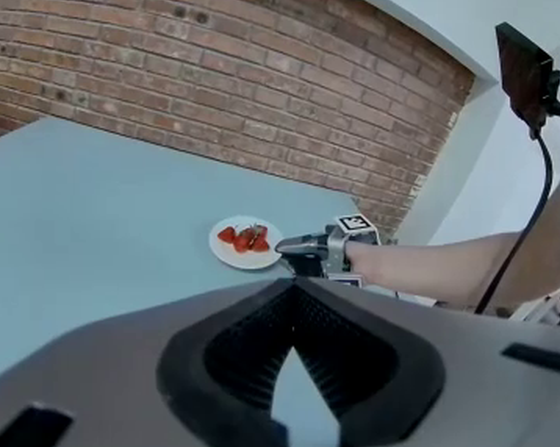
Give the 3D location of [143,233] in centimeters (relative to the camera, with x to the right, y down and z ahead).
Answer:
(-27.9, 3.0, 45.8)

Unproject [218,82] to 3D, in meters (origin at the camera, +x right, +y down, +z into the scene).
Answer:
(-0.204, -0.439, 0.645)

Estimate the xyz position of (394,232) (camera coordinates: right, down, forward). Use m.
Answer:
(0.580, 0.061, 1.140)

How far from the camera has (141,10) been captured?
1.557 ft

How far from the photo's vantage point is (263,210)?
0.676 metres

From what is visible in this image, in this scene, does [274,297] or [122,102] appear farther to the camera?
[122,102]

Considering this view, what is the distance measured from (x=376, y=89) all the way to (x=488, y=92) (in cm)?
49.7

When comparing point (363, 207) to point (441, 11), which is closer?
point (441, 11)

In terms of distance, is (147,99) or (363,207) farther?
(363,207)

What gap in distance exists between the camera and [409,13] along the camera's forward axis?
44.1 cm

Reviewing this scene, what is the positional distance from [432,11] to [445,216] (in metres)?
0.770

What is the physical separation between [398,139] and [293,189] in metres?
0.474

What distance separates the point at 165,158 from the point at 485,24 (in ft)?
3.907

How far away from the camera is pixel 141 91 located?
0.631 meters

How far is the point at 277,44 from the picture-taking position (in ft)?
1.935

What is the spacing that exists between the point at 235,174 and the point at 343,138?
415 mm

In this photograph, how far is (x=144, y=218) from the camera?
49.1 cm

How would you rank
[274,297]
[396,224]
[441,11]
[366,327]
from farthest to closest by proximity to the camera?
[396,224] → [441,11] → [274,297] → [366,327]

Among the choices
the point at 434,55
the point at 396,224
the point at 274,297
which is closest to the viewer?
the point at 274,297

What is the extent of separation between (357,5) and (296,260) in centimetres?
78.4

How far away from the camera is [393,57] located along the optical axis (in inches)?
24.93

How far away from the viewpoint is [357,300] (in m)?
0.094

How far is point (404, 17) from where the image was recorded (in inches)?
18.90
